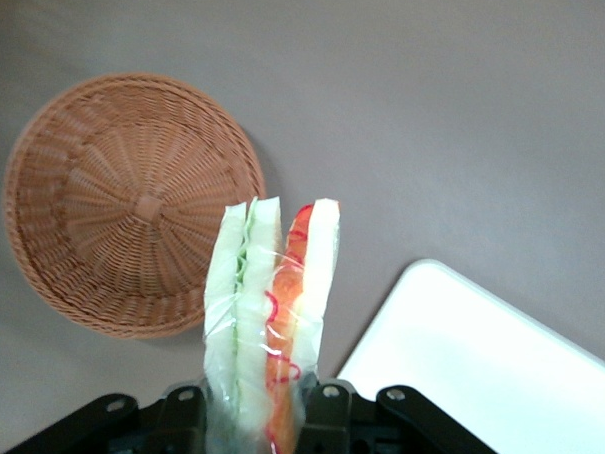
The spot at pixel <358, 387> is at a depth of 478 mm.
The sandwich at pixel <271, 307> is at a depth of 132 mm.
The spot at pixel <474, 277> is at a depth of 468 mm.
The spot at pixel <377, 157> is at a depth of 469 mm.
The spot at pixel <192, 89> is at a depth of 424 mm.
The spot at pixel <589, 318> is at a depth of 461 mm.
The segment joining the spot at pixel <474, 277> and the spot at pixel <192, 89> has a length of 394 mm.
